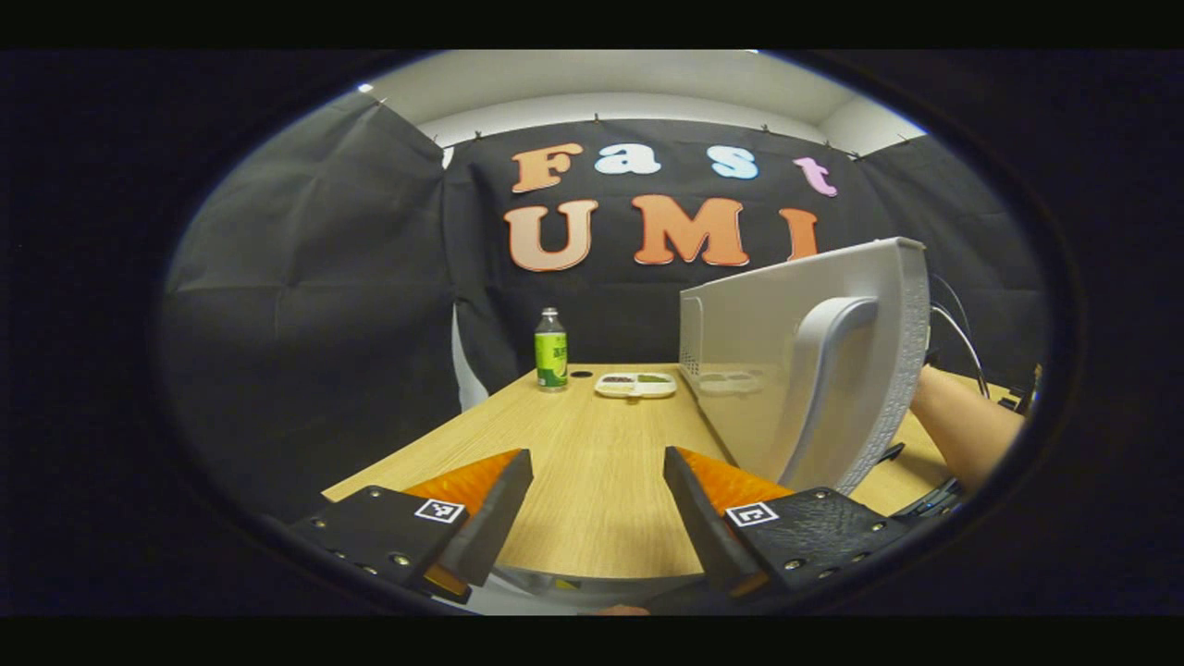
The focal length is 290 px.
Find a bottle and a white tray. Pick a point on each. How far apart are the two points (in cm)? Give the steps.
Bottle: at (550, 349), depth ≈ 58.8 cm
White tray: at (635, 385), depth ≈ 58.7 cm
Difference in the image plane ≈ 19.1 cm
Depth difference = 58.8 - 58.7 = 0.1 cm
Distance = √(difference in the image plane² + depth difference²) = √(19.1² + 0.1²) = 19.1 cm
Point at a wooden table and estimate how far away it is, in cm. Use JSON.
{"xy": [592, 481], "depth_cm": 26.7}
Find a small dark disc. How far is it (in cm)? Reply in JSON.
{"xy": [581, 375], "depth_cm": 75.4}
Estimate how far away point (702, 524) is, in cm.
7.8
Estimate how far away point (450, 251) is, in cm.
100.0
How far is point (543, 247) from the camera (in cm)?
94.0
